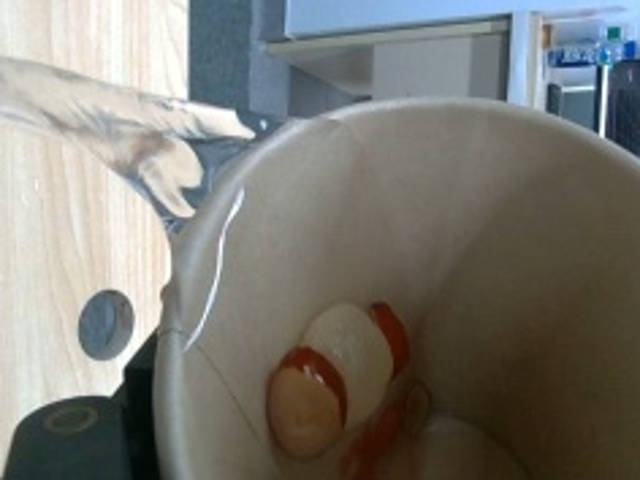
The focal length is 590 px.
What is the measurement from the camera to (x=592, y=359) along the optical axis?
4.00 inches

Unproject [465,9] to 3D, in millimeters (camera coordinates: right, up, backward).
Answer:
(345, 543, -1385)

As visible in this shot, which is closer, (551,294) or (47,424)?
(47,424)

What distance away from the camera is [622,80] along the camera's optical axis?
158.8cm

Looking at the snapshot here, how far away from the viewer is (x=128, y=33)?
431 mm

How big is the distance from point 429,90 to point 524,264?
55.46 inches

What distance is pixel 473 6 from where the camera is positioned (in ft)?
4.511

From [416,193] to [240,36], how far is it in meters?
1.539

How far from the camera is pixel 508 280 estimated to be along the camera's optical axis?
121 millimetres

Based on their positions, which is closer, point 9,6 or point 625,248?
point 625,248

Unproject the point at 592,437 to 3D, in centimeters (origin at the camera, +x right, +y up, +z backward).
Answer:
(5.0, -3.6, -10.2)

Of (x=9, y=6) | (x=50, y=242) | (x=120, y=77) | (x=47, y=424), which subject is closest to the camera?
(x=47, y=424)

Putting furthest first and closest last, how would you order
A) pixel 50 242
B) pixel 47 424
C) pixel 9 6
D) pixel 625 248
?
pixel 50 242 > pixel 9 6 > pixel 625 248 > pixel 47 424

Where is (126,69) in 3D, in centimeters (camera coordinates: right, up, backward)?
(-13.3, 11.8, -43.0)

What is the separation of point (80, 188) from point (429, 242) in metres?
0.331

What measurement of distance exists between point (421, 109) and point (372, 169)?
14 mm

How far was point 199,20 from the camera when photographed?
1.417m

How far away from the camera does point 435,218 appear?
0.385ft

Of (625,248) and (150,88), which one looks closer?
(625,248)

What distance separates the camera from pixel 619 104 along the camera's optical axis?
1.596 m

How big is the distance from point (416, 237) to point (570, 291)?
0.032 metres

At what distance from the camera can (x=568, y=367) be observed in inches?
4.38

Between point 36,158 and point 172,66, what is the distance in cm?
14.2
